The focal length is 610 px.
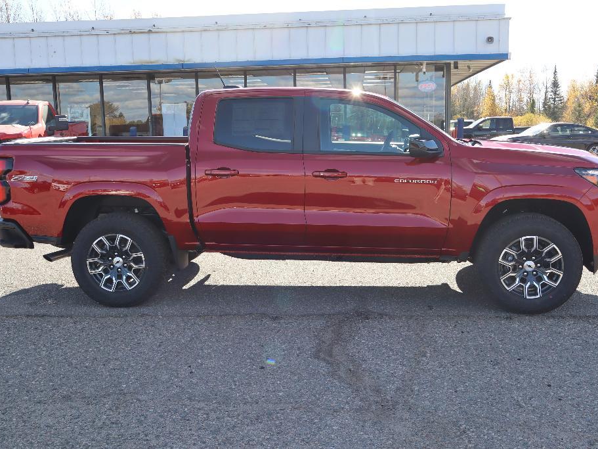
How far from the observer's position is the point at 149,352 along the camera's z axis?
4473mm

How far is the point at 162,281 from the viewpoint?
5.84m

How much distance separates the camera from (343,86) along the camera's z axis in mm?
20218

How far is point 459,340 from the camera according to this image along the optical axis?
466 centimetres

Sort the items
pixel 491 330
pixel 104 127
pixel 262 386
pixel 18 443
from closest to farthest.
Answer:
pixel 18 443 → pixel 262 386 → pixel 491 330 → pixel 104 127

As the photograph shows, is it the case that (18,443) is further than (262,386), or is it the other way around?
(262,386)

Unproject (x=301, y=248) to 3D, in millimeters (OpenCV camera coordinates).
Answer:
(24, 214, 5566)

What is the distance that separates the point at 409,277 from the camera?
6.59 meters

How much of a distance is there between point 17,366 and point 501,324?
3697 mm

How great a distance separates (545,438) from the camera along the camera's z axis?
10.5 ft

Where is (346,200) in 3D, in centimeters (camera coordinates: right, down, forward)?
(42, -21, 534)

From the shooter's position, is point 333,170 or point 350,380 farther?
point 333,170

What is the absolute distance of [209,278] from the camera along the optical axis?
671 centimetres

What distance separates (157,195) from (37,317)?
4.81 feet

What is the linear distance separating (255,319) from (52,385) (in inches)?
69.7

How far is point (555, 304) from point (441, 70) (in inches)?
605

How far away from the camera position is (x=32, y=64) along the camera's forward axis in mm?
19723

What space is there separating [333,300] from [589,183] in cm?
244

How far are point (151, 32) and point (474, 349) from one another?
1713cm

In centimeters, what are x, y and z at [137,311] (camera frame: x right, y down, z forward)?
(-145, 78, 552)

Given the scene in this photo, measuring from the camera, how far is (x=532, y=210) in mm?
5561

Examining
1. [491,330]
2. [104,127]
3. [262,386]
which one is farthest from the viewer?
[104,127]
